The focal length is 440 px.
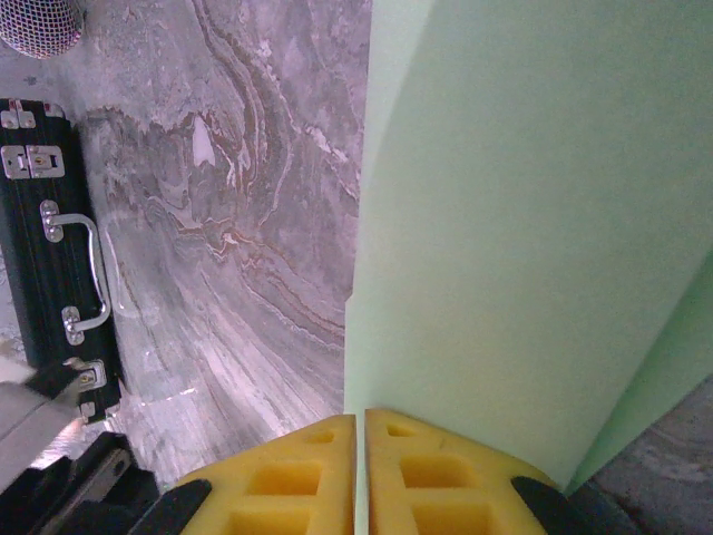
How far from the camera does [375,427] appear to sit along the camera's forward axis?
0.081m

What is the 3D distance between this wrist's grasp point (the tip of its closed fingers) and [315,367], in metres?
0.030

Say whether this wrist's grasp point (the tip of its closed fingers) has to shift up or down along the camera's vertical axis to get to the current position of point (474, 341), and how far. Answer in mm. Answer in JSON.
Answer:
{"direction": "up", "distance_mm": 23}

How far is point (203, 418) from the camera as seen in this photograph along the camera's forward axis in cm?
22.0

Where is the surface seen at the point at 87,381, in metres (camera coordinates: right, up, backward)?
(-0.253, -0.106, -0.403)

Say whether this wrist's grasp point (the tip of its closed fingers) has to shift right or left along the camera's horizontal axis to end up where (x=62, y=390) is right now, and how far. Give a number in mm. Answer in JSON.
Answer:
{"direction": "left", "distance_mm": 84}

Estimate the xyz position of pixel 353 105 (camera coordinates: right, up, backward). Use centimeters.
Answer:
(-0.1, 3.3, -8.8)

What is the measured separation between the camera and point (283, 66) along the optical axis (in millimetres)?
106

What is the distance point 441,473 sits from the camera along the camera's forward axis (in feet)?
0.235

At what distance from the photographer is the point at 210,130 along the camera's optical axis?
15.0cm

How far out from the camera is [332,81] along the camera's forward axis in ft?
0.302

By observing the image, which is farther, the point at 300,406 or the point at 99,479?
the point at 99,479

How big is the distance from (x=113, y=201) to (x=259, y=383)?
234 millimetres

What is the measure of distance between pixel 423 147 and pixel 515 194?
0.064ft

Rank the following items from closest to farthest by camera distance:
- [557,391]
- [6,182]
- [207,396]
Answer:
1. [557,391]
2. [207,396]
3. [6,182]

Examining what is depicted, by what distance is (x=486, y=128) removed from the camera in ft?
0.211

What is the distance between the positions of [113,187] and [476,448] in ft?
1.036

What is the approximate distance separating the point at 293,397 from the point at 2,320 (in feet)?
2.077

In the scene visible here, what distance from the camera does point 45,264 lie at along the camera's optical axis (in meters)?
0.376

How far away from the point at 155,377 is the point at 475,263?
0.290 m

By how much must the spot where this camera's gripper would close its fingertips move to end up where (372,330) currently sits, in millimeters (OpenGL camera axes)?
(2, 22, 0)

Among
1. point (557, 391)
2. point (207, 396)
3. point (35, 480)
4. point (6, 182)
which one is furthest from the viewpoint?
point (6, 182)

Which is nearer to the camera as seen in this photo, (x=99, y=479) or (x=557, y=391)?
(x=557, y=391)

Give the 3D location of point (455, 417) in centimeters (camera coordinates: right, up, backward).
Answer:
(1.7, -2.7, -7.8)

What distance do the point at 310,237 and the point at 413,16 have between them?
0.055 metres

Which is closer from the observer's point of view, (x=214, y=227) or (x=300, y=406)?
(x=300, y=406)

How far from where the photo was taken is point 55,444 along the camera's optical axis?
116mm
